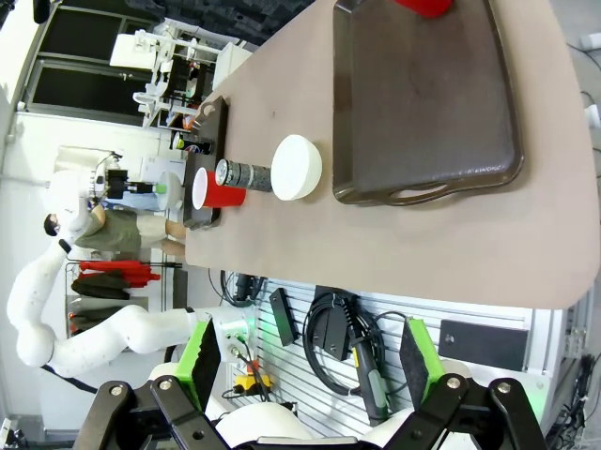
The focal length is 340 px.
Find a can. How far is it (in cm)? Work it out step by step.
Position in the image: (242, 174)
Edge pixels: (243, 186), (246, 164)
Span in the image = sqrt((246 - 243)^2 + (186 - 164)^2) = 22 px
True span: about 4.4 cm
Distance = focal length * true span / span in the image = 340 * 4.4 / 22 = 68.0 cm
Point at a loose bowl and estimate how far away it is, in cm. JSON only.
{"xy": [296, 166], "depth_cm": 54.9}
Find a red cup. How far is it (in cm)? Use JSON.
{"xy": [219, 194], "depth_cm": 76.1}
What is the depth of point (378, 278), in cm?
46.3
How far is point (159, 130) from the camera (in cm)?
371.6
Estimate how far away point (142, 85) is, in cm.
349.8
